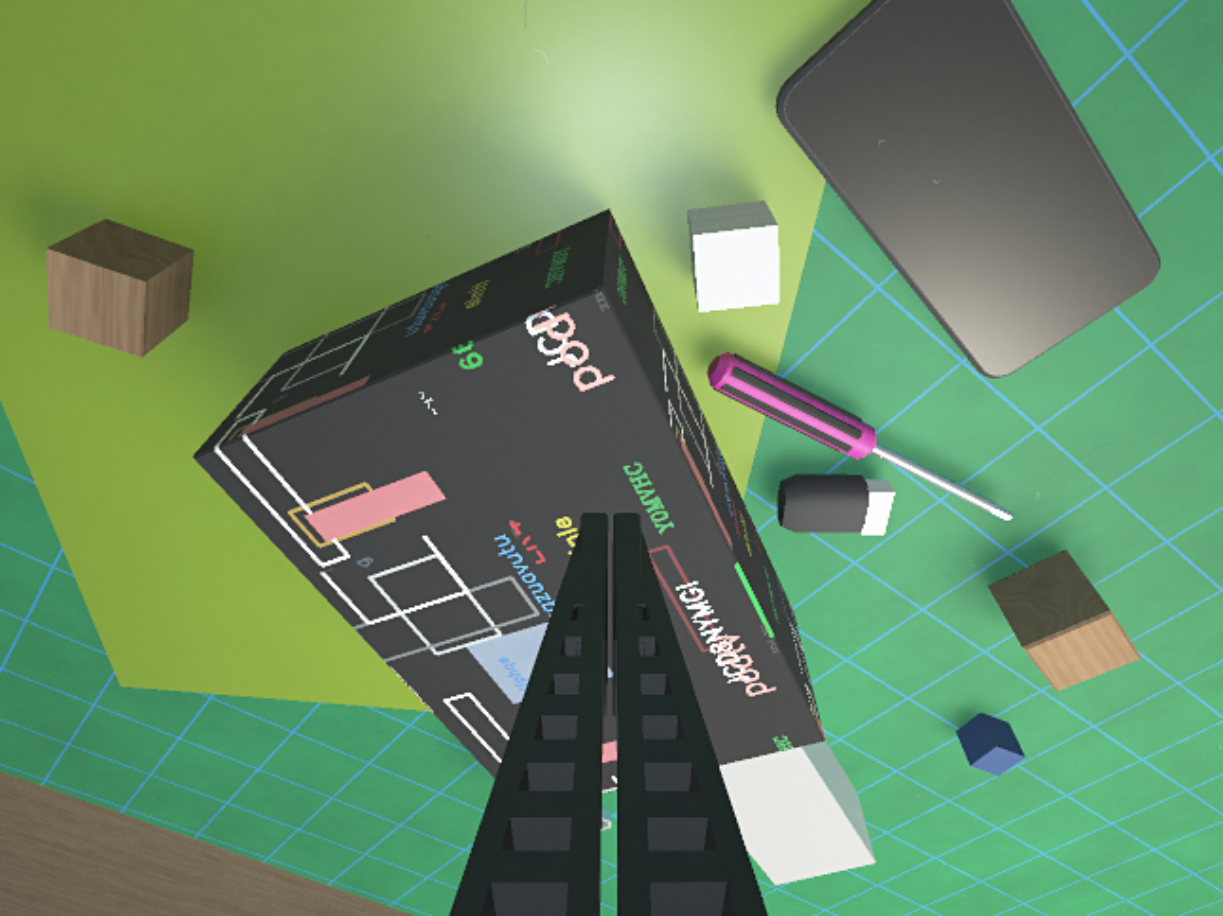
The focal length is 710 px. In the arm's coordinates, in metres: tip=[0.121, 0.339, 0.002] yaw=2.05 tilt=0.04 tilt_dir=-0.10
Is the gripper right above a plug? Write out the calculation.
Plug: at (833, 504)
Going straight down, the gripper lands at: (616, 390)
Error right in the picture: about 0.091 m
Error up in the picture: about -0.085 m
Picture right, in the arm's axes = (cos(yaw), sin(yaw)) = (cos(2.05), sin(2.05)) = (-0.461, 0.887)
Picture up, in the arm's axes = (-sin(yaw), cos(yaw)) = (-0.887, -0.461)
Move = error right * picture right + error up * picture up = 0.091 * (-0.461, 0.887) + (-0.085) * (-0.887, -0.461) = (0.033, 0.120) m
Goal = tip + move = (0.121, 0.339) + (0.033, 0.120) = (0.154, 0.459) m
Distance to move = sqrt(0.033^2 + 0.120^2) = 0.124 m
Lined up (within 0.02 m)? 0.124 >= 0.02, so no
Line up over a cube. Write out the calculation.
Cube: at (733, 256)
Going straight down, the gripper lands at: (616, 390)
Error right in the picture: about 0.037 m
Error up in the picture: about 0.025 m
Picture right, in the arm's axes = (cos(yaw), sin(yaw)) = (cos(2.05), sin(2.05)) = (-0.461, 0.887)
Picture up, in the arm's axes = (-sin(yaw), cos(yaw)) = (-0.887, -0.461)
Move = error right * picture right + error up * picture up = 0.037 * (-0.461, 0.887) + 0.025 * (-0.887, -0.461) = (-0.039, 0.021) m
Goal = tip + move = (0.121, 0.339) + (-0.039, 0.021) = (0.082, 0.360) m
Distance to move = sqrt((-0.039)^2 + 0.021^2) = 0.044 m
Lined up before moving (within 0.02 m)? 0.044 >= 0.02, so no
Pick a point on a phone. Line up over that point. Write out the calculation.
Phone: at (968, 163)
Going straight down, the gripper lands at: (616, 390)
Error right in the picture: about 0.112 m
Error up in the picture: about 0.050 m
Picture right, in the arm's axes = (cos(yaw), sin(yaw)) = (cos(2.05), sin(2.05)) = (-0.461, 0.887)
Picture up, in the arm's axes = (-sin(yaw), cos(yaw)) = (-0.887, -0.461)
Move = error right * picture right + error up * picture up = 0.112 * (-0.461, 0.887) + 0.050 * (-0.887, -0.461) = (-0.096, 0.076) m
Goal = tip + move = (0.121, 0.339) + (-0.096, 0.076) = (0.025, 0.415) m
Distance to move = sqrt((-0.096)^2 + 0.076^2) = 0.122 m
Lined up before moving (within 0.02 m)? 0.122 >= 0.02, so no
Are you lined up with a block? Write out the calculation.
Block: at (118, 286)
Going straight down, the gripper lands at: (616, 390)
Error right in the picture: about -0.164 m
Error up in the picture: about 0.012 m
Picture right, in the arm's axes = (cos(yaw), sin(yaw)) = (cos(2.05), sin(2.05)) = (-0.461, 0.887)
Picture up, in the arm's axes = (-sin(yaw), cos(yaw)) = (-0.887, -0.461)
Move = error right * picture right + error up * picture up = -0.164 * (-0.461, 0.887) + 0.012 * (-0.887, -0.461) = (0.065, -0.151) m
Goal = tip + move = (0.121, 0.339) + (0.065, -0.151) = (0.186, 0.188) m
Distance to move = sqrt(0.065^2 + (-0.151)^2) = 0.164 m
Lined up (within 0.02 m)? 0.164 >= 0.02, so no
